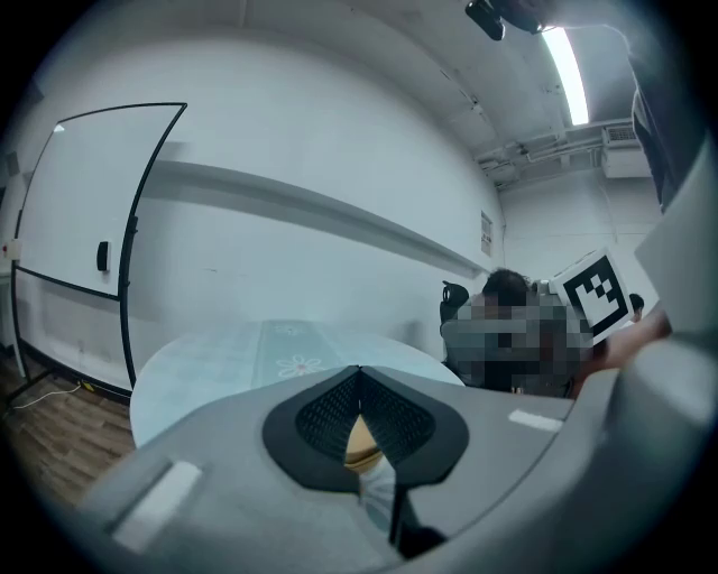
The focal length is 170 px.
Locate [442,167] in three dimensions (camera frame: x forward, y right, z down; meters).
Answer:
(1.461, 0.878, -1.219)

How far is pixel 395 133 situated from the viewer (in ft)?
3.717

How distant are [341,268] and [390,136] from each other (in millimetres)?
1164

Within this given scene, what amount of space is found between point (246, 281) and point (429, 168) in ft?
5.734

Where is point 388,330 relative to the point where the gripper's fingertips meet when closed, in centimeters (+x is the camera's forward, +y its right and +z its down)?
(125.3, 24.1, 33.2)

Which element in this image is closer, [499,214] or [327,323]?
[327,323]

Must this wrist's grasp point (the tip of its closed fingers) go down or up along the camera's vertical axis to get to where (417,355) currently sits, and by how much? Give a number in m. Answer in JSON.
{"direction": "down", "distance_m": 0.272}

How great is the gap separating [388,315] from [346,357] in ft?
2.631

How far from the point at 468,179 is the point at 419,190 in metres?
1.178

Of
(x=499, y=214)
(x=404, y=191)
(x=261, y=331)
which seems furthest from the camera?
(x=499, y=214)

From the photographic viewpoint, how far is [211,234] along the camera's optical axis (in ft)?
2.407

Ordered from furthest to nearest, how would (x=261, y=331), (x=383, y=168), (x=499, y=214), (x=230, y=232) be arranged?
(x=499, y=214) → (x=383, y=168) → (x=230, y=232) → (x=261, y=331)

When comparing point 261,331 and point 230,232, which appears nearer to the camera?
point 261,331

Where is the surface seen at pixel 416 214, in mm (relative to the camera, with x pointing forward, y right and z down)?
(1251, 461, -550)

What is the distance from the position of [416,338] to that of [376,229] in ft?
3.536

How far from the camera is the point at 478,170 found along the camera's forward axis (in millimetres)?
1962

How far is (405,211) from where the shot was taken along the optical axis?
1189 mm

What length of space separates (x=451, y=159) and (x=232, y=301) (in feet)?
8.113

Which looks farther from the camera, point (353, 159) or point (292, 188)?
point (353, 159)

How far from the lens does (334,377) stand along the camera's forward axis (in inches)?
3.61

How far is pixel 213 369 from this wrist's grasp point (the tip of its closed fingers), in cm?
48.7

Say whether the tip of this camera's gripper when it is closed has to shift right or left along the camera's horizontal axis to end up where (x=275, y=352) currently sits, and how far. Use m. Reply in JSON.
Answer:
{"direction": "left", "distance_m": 0.300}

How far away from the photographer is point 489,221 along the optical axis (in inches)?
82.86

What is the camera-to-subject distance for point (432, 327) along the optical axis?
1668 millimetres

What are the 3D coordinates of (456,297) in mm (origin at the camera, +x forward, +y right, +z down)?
(1132, 709, 102)

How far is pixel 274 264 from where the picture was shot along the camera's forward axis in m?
0.920

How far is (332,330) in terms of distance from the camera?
3.066 feet
